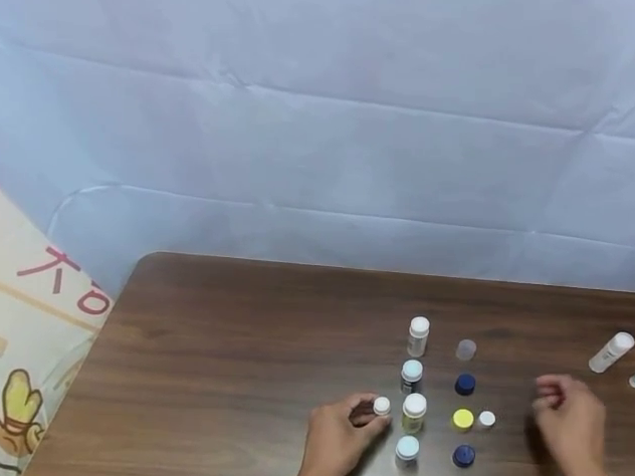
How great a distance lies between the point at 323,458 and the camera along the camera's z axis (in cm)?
50.0

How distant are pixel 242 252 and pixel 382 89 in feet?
1.376

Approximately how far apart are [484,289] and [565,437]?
371 millimetres

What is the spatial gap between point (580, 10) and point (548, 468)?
0.545 m

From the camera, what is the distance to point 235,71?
1.633 ft

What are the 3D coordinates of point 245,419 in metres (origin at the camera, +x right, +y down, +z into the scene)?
(-0.092, 0.261, 0.633)

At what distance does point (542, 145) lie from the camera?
476 millimetres

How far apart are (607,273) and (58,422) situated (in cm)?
79.9

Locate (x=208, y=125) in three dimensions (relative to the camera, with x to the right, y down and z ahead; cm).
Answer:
(-11.0, -13.1, 57.0)

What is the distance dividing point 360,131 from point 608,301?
1.733ft

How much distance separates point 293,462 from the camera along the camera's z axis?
23.14 inches

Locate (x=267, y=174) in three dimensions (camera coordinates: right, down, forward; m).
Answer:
(-0.057, -0.083, 0.625)

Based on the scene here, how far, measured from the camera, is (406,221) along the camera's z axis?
0.653m

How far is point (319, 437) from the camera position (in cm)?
51.9

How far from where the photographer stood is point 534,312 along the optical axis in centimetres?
70.5

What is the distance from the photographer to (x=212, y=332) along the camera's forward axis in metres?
0.763

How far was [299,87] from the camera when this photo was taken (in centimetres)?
49.8
